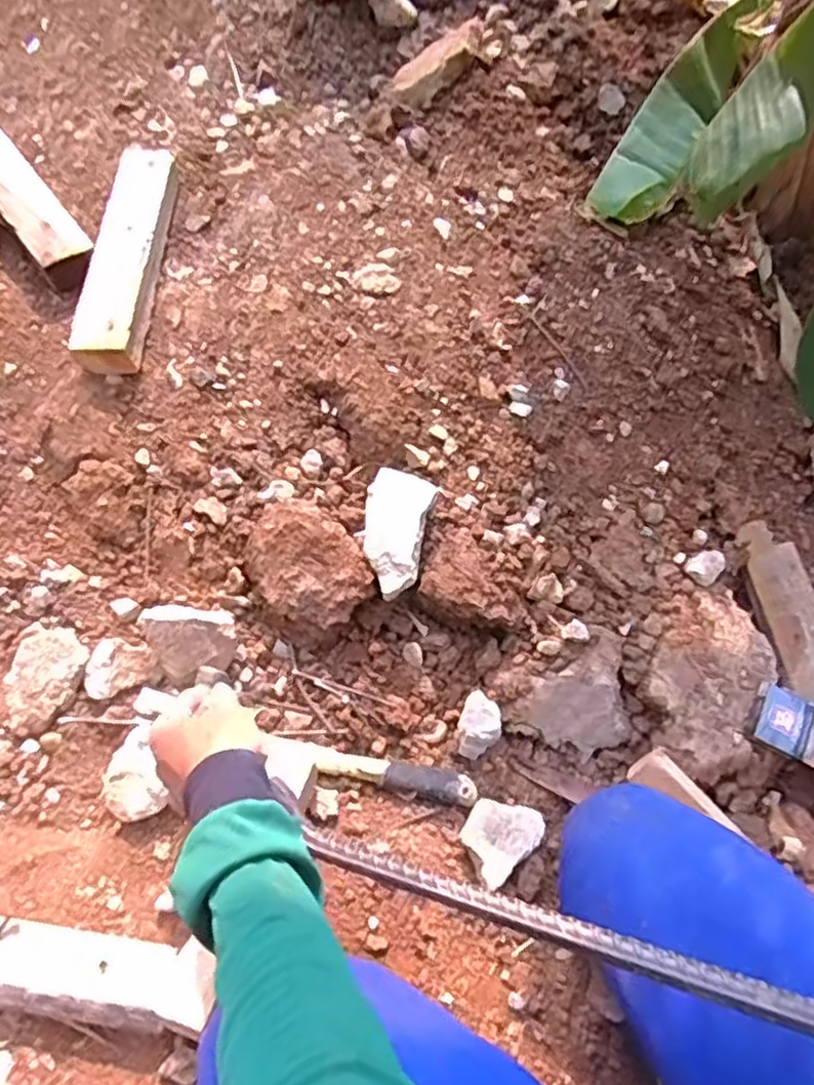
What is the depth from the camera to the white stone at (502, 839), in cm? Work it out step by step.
Opposite edges: (540, 813), (478, 880)
True size across the line of sight ~ 8.6 cm
Apparent size = sqrt((540 - 478)**2 + (880 - 813)**2) = 91 px
Focal length ~ 720 px
Distance = focal length * true size / apparent size = 720 * 8.6 / 91 = 68.0 cm
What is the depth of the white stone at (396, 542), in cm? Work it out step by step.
Opposite edges: (414, 475), (383, 600)
True size across the line of sight ~ 12.9 cm
Apparent size = sqrt((414 - 383)**2 + (600 - 475)**2) = 129 px
Distance = focal length * true size / apparent size = 720 * 12.9 / 129 = 72.0 cm
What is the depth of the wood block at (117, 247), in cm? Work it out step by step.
Opposite edges: (147, 148), (100, 374)
True size across the line of sight ~ 25.2 cm
Apparent size = sqrt((147 - 100)**2 + (374 - 148)**2) = 231 px
Distance = focal length * true size / apparent size = 720 * 25.2 / 231 = 78.5 cm
